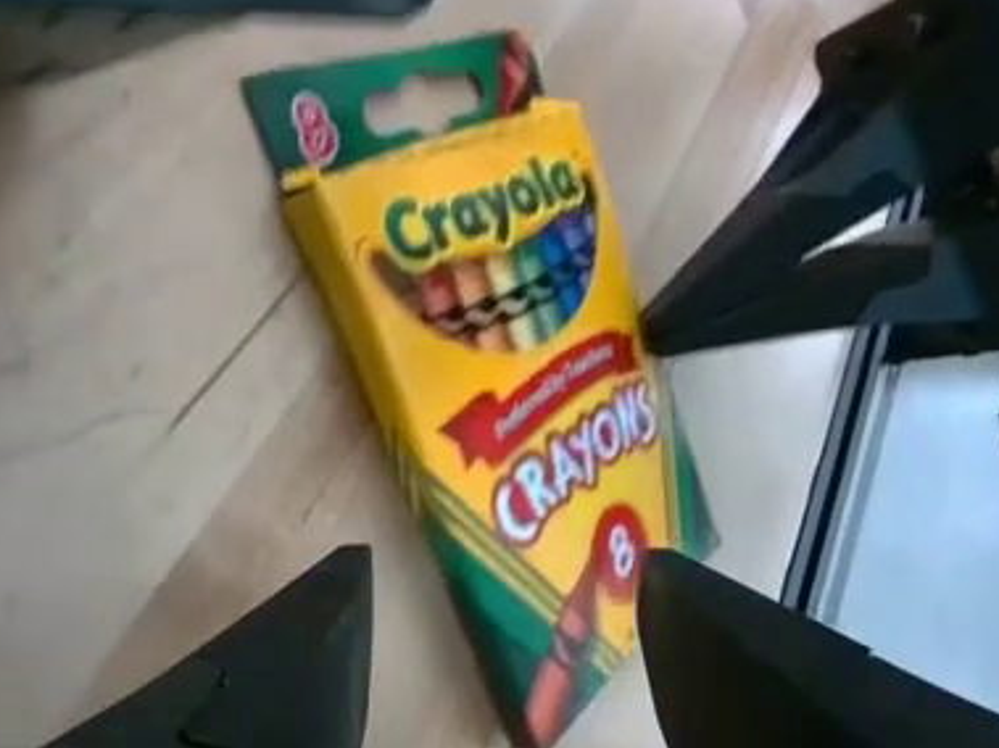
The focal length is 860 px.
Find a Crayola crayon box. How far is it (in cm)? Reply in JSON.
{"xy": [454, 225], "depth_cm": 13.7}
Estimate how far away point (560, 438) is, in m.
0.148
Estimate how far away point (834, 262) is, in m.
0.162
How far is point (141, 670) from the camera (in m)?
0.106
